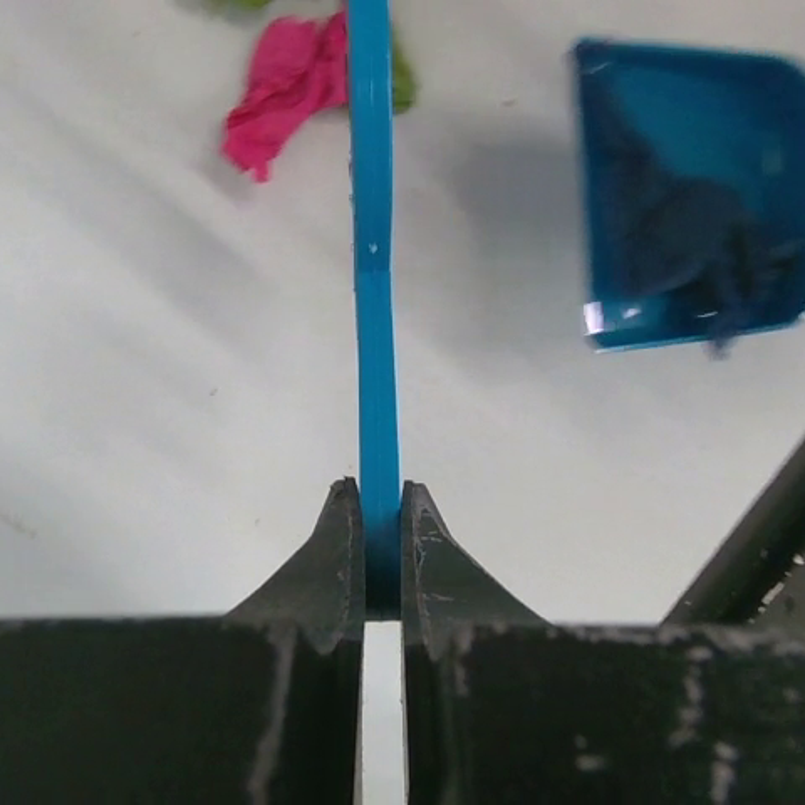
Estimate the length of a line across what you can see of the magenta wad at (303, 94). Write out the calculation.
Physical span ~ 4.8 cm
Opposite edges: (246, 72), (337, 107)
Span in pixels = sqrt((337 - 246)**2 + (107 - 72)**2) = 97 px
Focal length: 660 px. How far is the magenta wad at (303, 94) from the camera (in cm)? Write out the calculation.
Distance = focal length * physical span / span in pixels = 660 * 4.8 / 97 = 32.7 cm
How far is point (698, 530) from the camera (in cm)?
37.1
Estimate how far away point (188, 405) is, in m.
0.339
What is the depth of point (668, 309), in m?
0.277
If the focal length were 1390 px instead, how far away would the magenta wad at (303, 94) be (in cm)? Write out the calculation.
Distance = focal length * physical span / span in pixels = 1390 * 4.8 / 97 = 68.8 cm
